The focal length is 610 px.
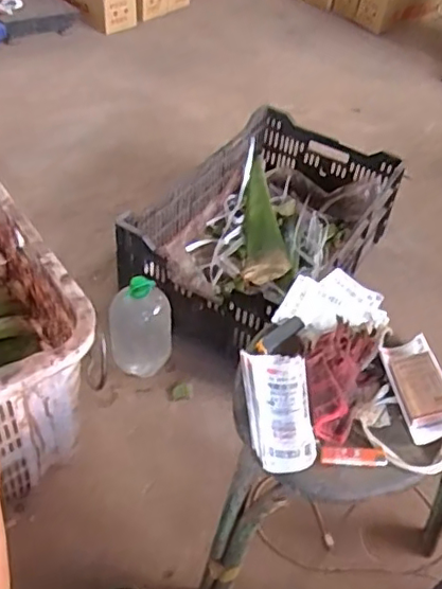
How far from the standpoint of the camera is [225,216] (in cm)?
155.3

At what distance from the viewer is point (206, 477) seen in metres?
1.102

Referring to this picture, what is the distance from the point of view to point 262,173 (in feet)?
5.239

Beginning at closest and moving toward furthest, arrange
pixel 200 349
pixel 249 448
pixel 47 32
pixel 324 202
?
pixel 249 448 < pixel 200 349 < pixel 324 202 < pixel 47 32

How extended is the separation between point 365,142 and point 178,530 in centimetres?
143.6

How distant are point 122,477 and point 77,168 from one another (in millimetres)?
1006

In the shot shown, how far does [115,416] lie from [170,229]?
43.6 cm

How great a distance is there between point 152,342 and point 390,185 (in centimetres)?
67.4

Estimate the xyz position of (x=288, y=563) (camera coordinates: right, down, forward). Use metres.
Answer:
(0.110, 0.426, 1.021)

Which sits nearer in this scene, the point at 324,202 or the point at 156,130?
the point at 324,202

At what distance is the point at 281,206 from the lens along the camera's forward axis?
1.561 metres

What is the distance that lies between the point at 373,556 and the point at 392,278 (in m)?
0.659

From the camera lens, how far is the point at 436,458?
76.8 cm

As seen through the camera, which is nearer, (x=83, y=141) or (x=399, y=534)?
(x=399, y=534)

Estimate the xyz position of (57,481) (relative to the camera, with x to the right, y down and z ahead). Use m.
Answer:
(-0.276, 0.315, 1.097)

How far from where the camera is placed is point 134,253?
123.0cm

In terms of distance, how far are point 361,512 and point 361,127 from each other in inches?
54.77

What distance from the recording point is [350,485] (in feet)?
2.436

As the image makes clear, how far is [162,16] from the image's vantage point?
2.635 meters

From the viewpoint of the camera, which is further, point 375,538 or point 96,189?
point 96,189

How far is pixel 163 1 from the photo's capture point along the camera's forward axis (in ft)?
8.716

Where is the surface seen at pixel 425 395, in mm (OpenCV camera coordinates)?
(261, 128, 785)

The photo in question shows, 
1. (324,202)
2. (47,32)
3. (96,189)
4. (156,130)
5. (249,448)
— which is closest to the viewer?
(249,448)
